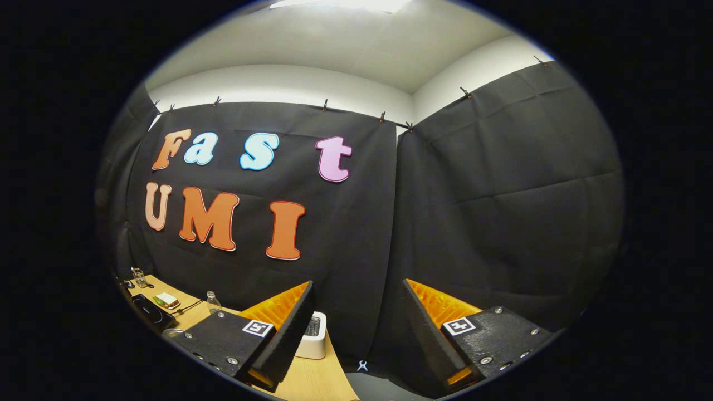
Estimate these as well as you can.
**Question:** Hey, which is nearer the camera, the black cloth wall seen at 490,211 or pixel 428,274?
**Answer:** the black cloth wall seen at 490,211

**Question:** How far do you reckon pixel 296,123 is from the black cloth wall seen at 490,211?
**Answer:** about 42.7 inches

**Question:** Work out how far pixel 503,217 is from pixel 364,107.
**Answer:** about 76.4 inches

